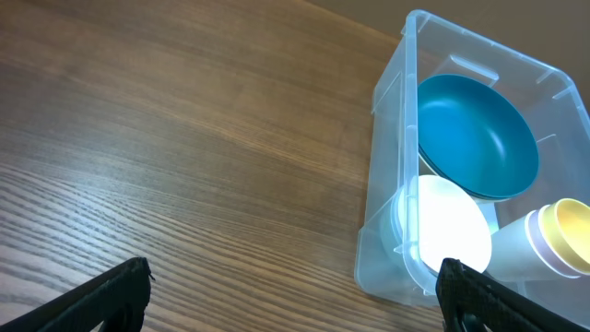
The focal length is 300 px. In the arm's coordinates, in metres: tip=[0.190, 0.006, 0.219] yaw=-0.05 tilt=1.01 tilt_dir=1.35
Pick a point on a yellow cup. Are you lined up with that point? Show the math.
Yellow cup: pixel (566, 216)
Going straight down, the gripper lands at: (229, 319)
Error right in the image ≈ 0.328 m
Error up in the image ≈ 0.095 m
Image right, in the arm's axes = (cos(yaw), sin(yaw)) = (cos(-0.05), sin(-0.05)) = (0.999, -0.050)
Image up, in the arm's axes = (-sin(yaw), cos(yaw)) = (0.050, 0.999)
Move = error right × image right + error up × image up = 0.328 × (0.999, -0.050) + 0.095 × (0.050, 0.999) = (0.332, 0.079) m
Target = tip + move = (0.190, 0.006) + (0.332, 0.079) = (0.522, 0.085) m
Distance to move = √(0.332² + 0.079²) = 0.341 m
Lined up (within 0.02 m)? 0.341 ≥ 0.02, so no
